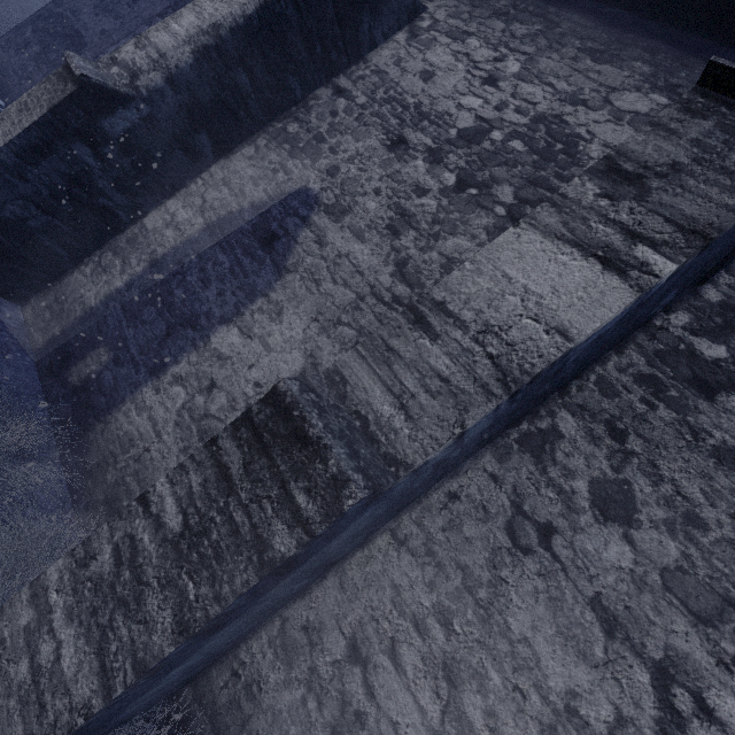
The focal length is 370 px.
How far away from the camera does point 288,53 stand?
393cm

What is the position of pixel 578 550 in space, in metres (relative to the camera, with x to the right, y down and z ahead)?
(1.23, 1.07, 2.14)

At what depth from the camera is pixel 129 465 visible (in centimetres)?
308

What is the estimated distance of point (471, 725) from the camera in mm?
1976

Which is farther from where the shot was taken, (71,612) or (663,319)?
(663,319)

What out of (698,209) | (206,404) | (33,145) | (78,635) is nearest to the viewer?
(78,635)

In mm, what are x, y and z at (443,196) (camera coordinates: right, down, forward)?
(689, -1539, 3316)

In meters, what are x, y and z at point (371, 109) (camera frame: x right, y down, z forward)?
(0.04, -2.80, 3.98)

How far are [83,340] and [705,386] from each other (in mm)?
5236

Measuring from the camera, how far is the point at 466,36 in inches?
159

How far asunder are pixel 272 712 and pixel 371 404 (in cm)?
209

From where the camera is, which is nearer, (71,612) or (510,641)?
(71,612)

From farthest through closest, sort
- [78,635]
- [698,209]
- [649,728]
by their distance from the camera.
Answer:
1. [649,728]
2. [698,209]
3. [78,635]

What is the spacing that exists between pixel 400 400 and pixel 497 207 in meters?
2.37

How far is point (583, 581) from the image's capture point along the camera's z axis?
2.08m

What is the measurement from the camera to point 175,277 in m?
3.77

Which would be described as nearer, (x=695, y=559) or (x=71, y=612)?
(x=71, y=612)

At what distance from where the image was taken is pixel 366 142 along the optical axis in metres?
3.81

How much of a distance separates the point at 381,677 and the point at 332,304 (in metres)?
2.59

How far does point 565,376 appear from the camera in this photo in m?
2.12

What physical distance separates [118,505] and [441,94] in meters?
4.89

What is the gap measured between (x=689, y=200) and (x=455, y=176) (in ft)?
6.98

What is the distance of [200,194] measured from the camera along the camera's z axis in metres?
4.16
